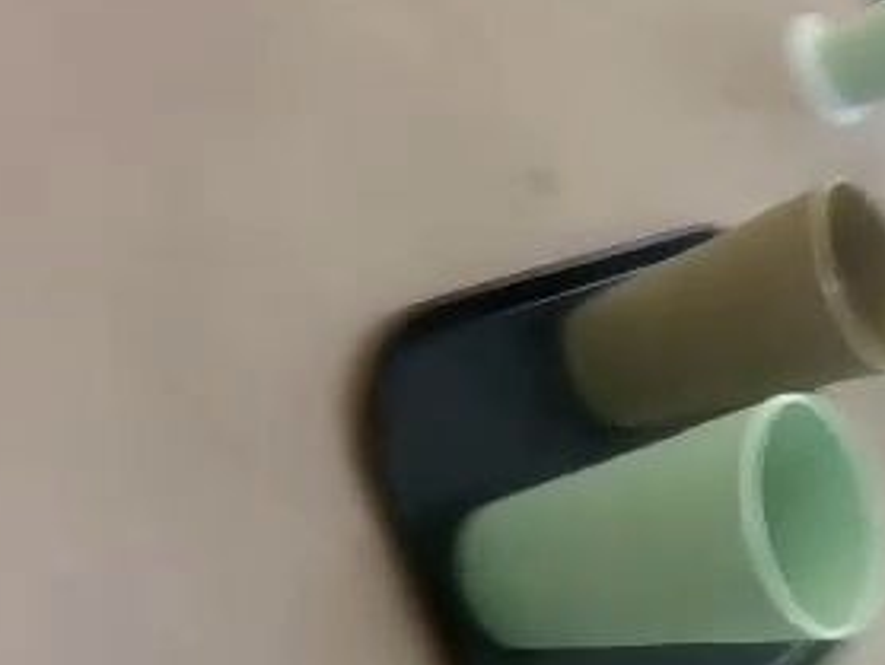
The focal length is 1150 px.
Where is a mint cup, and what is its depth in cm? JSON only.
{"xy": [733, 529], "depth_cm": 36.7}
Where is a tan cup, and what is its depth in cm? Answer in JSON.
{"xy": [797, 300], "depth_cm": 45.0}
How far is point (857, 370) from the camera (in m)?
0.458
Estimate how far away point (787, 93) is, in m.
0.807
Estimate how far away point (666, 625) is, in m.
0.408
